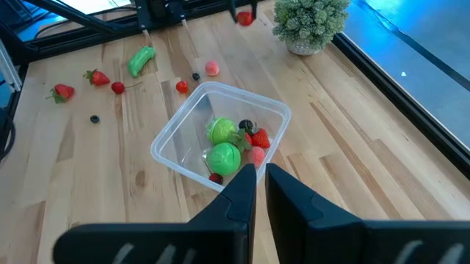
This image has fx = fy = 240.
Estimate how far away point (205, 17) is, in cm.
68.2
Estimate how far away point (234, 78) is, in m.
0.524
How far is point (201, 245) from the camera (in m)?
0.035
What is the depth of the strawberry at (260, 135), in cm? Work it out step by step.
Actual size: about 3.1 cm
Opposite edges: (260, 128), (260, 147)
Apparent size = 147 - 128 = 19 px
Distance = focal length * actual size / apparent size = 240 * 3.1 / 19 = 39.2 cm
